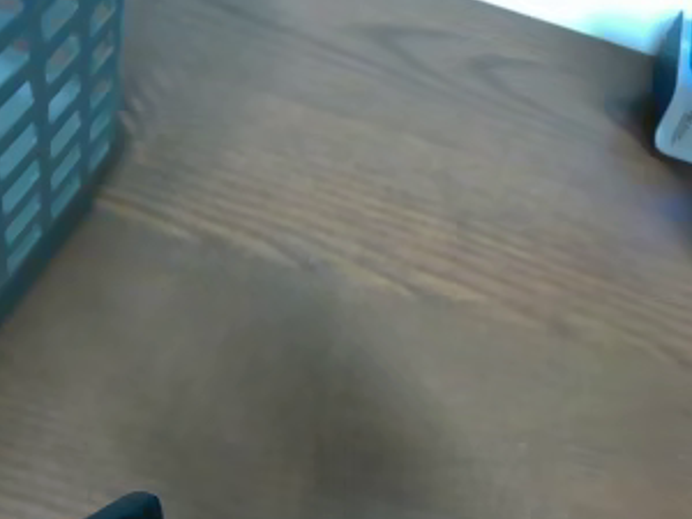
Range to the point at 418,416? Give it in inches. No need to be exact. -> 16
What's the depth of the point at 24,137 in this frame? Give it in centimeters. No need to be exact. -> 33
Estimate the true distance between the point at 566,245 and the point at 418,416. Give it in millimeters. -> 179
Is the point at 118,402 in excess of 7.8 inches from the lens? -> yes
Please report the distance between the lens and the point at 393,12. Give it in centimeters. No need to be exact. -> 64
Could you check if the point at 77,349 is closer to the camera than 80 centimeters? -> yes
